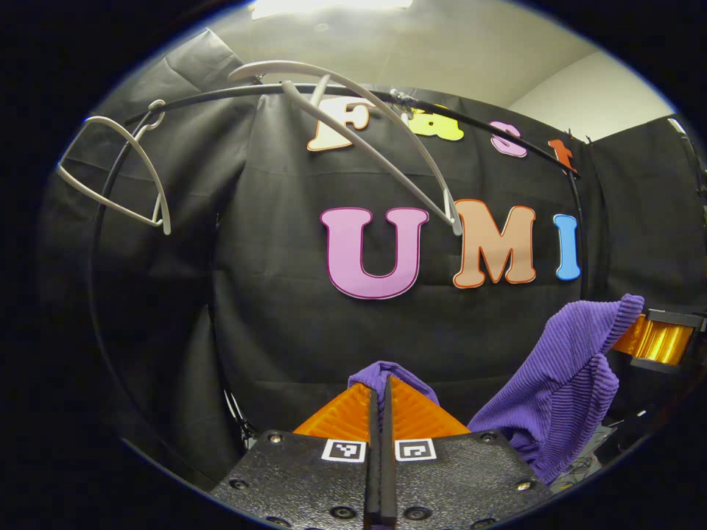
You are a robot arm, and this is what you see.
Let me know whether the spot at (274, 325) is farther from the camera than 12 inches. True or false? True.
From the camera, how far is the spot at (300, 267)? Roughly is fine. 24 inches.
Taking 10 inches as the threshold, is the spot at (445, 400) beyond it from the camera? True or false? True.
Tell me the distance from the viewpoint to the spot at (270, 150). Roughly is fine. 26 inches.
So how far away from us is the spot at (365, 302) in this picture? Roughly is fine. 24 inches.
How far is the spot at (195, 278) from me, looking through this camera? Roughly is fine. 21 inches.
